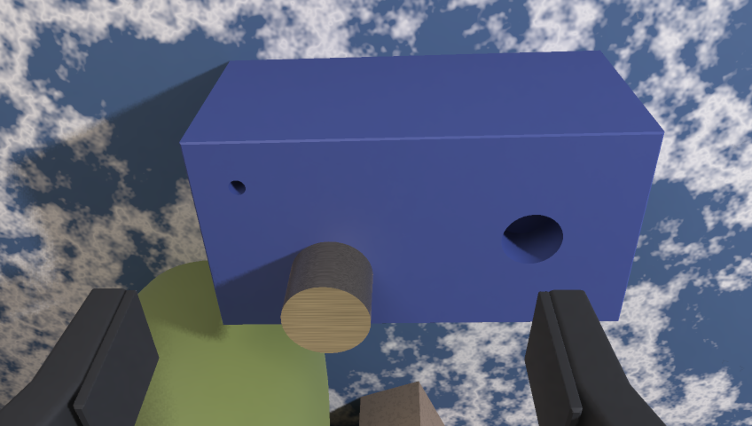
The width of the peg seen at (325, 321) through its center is 2.5 cm.
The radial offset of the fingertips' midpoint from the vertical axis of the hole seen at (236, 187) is 3.5 cm.
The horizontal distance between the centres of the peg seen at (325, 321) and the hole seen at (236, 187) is 4.0 cm.
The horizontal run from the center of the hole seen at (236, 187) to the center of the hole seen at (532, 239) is 8.6 cm.
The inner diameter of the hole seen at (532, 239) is 1.8 cm.
